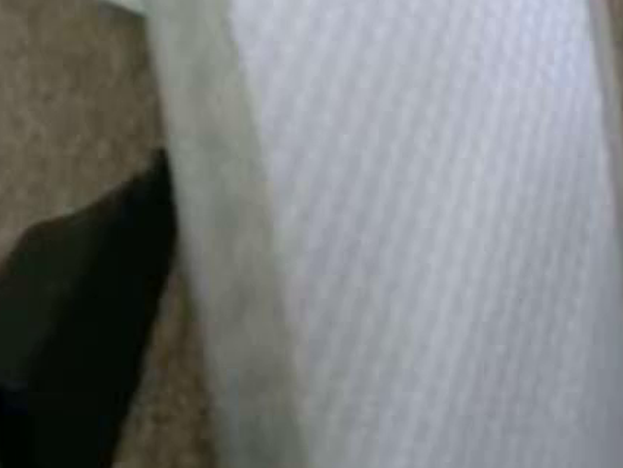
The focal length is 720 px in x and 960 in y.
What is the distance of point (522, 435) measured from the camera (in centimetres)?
10.7

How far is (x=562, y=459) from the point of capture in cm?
11.2

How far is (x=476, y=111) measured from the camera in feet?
0.359

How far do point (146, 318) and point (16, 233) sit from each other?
0.033 m

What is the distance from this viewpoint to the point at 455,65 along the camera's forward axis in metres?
0.109

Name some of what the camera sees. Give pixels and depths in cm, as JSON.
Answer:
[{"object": "white slipper", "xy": [408, 180], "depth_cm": 10.2}]

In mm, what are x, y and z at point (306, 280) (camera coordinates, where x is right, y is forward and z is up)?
(0, 93, -4)

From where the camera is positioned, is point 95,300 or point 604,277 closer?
point 95,300

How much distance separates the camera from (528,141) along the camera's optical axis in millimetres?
115

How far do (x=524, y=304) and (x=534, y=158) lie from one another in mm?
19

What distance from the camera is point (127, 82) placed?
0.466 ft

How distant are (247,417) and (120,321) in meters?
0.026

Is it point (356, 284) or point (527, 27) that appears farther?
point (527, 27)

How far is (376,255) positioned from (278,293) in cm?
1.5

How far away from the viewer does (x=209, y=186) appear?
0.091m

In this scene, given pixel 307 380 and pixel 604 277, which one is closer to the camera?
pixel 307 380

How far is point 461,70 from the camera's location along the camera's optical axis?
0.110 meters

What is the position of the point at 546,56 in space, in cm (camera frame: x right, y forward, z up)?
(4.1, 12.1, 2.3)
